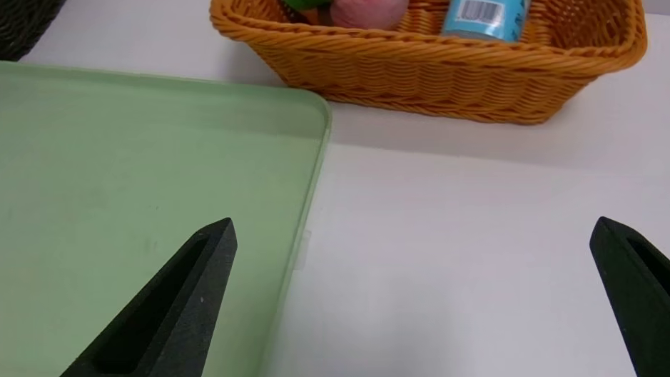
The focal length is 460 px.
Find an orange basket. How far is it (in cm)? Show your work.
Location: (411, 70)
Edges: (262, 58), (639, 58)
Apparent span = 639 - 262 = 377 px
Real span ~ 25.6 cm
Depth = focal length * real span / apparent span = 460 * 25.6 / 377 = 31.2 cm
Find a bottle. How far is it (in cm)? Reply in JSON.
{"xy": [486, 15], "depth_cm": 32.4}
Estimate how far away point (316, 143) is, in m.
0.37
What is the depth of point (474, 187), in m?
0.35
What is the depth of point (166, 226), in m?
0.33
